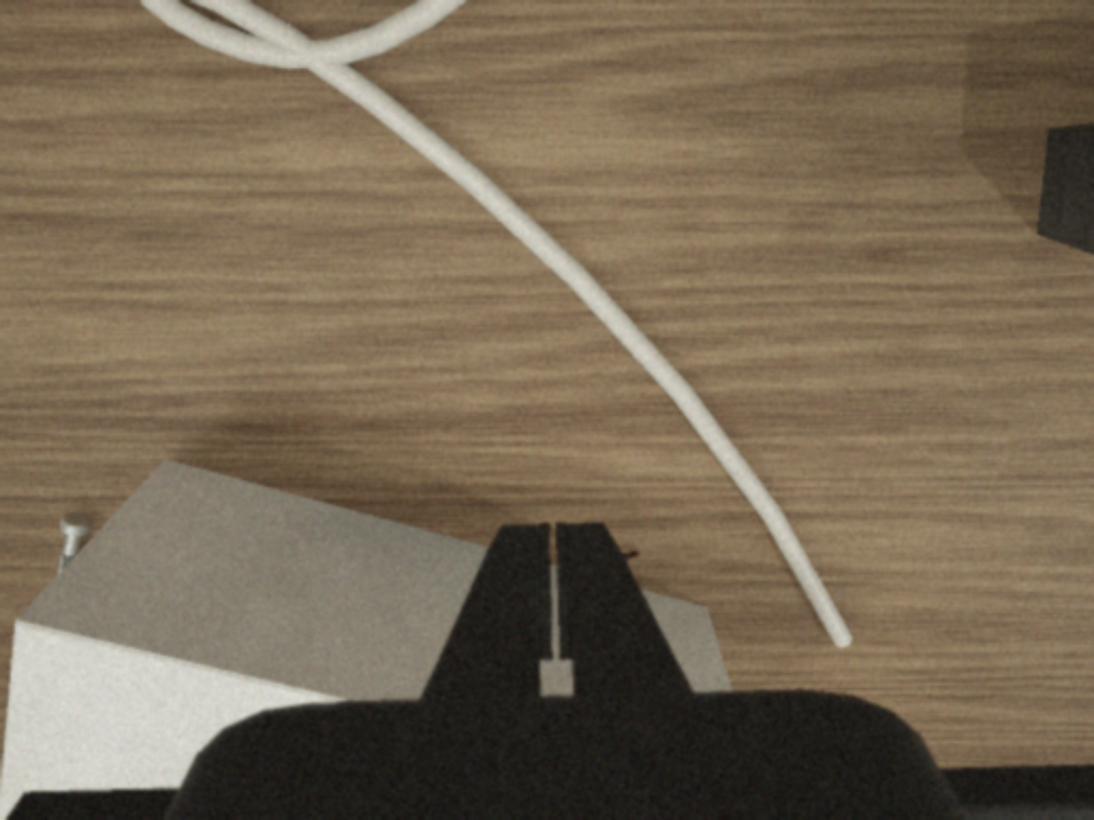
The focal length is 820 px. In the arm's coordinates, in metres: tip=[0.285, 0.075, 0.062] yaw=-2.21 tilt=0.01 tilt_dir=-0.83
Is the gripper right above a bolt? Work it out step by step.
Bolt: at (73, 534)
Where the gripper would land: (547, 332)
Error right in the picture: about -0.161 m
Error up in the picture: about -0.064 m
Picture right, in the arm's axes = (cos(yaw), sin(yaw)) = (cos(-2.21), sin(-2.21)) = (-0.597, -0.803)
Picture up, in the arm's axes = (-sin(yaw), cos(yaw)) = (0.803, -0.597)
Move = error right * picture right + error up * picture up = -0.161 * (-0.597, -0.803) + (-0.064) * (0.803, -0.597) = (0.045, 0.167) m
Goal = tip + move = (0.285, 0.075) + (0.045, 0.167) = (0.330, 0.242) m
Length of the move = sqrt(0.045^2 + 0.167^2) = 0.173 m
Lined up (within 0.02 m)? 0.173 >= 0.02, so no
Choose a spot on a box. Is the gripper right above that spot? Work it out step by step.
Box: at (242, 628)
Where the gripper would land: (547, 332)
Error right in the picture: about -0.082 m
Error up in the picture: about -0.057 m
Picture right, in the arm's axes = (cos(yaw), sin(yaw)) = (cos(-2.21), sin(-2.21)) = (-0.597, -0.803)
Picture up, in the arm's axes = (-sin(yaw), cos(yaw)) = (0.803, -0.597)
Move = error right * picture right + error up * picture up = -0.082 * (-0.597, -0.803) + (-0.057) * (0.803, -0.597) = (0.003, 0.100) m
Goal = tip + move = (0.285, 0.075) + (0.003, 0.100) = (0.288, 0.175) m
Length of the move = sqrt(0.003^2 + 0.100^2) = 0.100 m
Lined up (within 0.02 m)? 0.100 >= 0.02, so no
